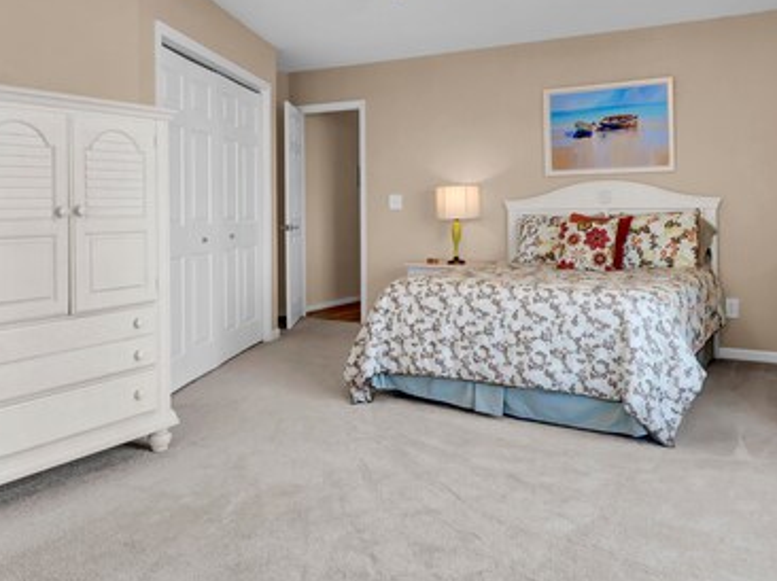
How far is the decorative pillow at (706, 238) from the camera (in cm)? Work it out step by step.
Endpoints: (705, 216), (705, 267)
Actual size ~ 35.4 cm
Apparent size = 267 - 216 = 51 px
Focal length ~ 660 px
Distance = focal length * actual size / apparent size = 660 * 35.4 / 51 = 458.1 cm
